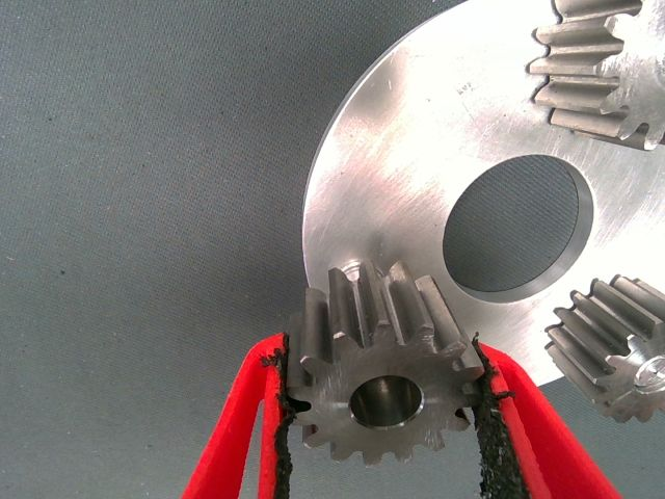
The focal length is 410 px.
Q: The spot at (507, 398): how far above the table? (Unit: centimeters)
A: It's 6.9 centimetres up.
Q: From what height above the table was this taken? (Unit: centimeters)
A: It's 12.3 centimetres up.
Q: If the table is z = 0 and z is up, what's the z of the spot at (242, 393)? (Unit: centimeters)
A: It's 6.3 centimetres up.
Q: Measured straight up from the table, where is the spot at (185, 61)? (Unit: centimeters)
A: It's 0.0 centimetres up.
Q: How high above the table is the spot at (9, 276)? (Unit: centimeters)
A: Its height is 0.0 centimetres.
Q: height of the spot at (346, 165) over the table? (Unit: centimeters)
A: It's 1.5 centimetres up.
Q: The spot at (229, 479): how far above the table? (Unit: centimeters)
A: Its height is 7.7 centimetres.
